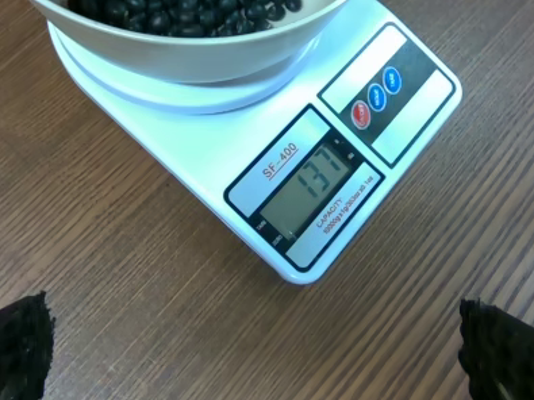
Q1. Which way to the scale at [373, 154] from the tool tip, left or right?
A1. right

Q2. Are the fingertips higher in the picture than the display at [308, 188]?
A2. no

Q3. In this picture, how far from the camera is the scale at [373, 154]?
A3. 0.23 m

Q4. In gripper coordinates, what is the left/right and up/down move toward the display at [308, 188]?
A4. right by 0.02 m, down by 0.03 m

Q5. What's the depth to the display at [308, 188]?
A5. 0.22 m

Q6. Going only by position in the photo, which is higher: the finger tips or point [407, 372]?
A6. the finger tips

